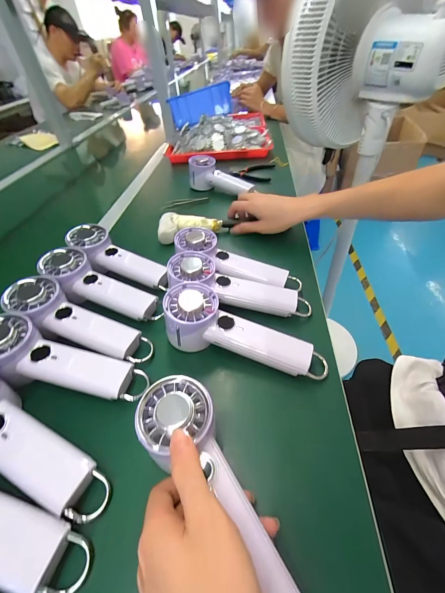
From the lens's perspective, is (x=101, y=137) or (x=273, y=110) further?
(x=101, y=137)

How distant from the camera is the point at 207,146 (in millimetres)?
806

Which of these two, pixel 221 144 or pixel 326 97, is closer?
pixel 326 97

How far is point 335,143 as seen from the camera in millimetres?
625

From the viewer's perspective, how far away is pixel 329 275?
0.800 m

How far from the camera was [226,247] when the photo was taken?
51.6 cm

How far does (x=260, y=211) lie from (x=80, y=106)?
2.287 meters

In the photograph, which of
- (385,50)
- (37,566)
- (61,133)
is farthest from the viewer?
(61,133)

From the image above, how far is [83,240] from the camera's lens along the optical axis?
0.411 meters

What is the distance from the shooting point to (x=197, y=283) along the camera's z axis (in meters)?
0.323

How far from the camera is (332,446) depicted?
0.270m

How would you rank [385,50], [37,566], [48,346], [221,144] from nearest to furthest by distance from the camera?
[37,566] → [48,346] → [385,50] → [221,144]

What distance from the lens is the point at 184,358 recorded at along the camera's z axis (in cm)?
32.7

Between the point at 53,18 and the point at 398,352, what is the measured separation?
2659 mm

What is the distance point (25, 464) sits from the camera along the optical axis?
225 millimetres

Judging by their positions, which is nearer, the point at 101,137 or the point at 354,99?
the point at 354,99

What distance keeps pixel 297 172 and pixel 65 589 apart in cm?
159.6

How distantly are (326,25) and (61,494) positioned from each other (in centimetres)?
71.8

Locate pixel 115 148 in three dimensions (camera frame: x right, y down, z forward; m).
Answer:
(-0.849, -1.174, 2.108)

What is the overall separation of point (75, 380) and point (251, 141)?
830 millimetres

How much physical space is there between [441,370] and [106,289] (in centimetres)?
49.1

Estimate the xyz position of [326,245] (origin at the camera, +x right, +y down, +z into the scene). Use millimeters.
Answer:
(295, -144, 750)

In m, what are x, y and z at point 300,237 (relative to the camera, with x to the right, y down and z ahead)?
(0.139, -0.105, 0.472)
